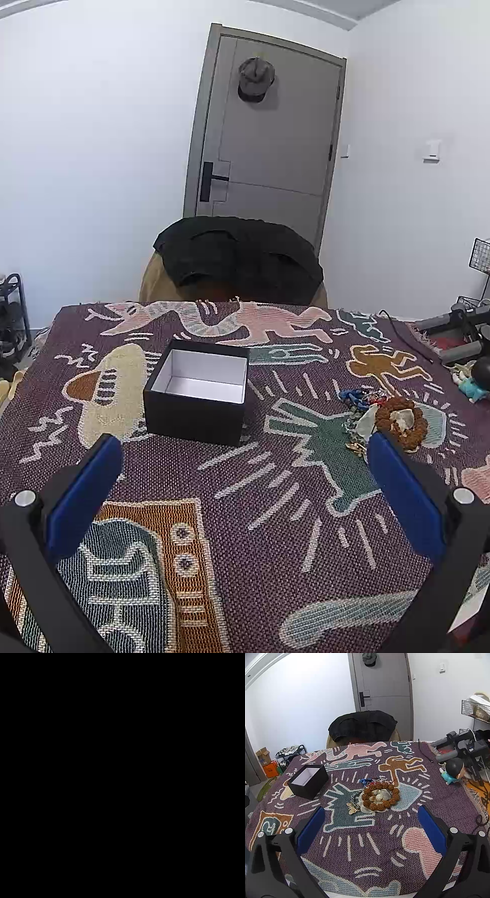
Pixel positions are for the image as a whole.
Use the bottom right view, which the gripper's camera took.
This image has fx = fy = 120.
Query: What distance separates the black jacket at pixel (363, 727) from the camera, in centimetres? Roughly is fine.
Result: 75 centimetres
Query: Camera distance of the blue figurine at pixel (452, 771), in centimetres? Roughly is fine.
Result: 27 centimetres
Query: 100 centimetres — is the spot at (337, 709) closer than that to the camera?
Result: No
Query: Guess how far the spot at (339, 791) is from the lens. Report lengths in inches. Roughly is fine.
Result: 14 inches
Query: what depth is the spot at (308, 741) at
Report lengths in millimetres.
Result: 1797 millimetres
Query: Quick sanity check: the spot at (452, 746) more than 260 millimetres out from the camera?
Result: Yes
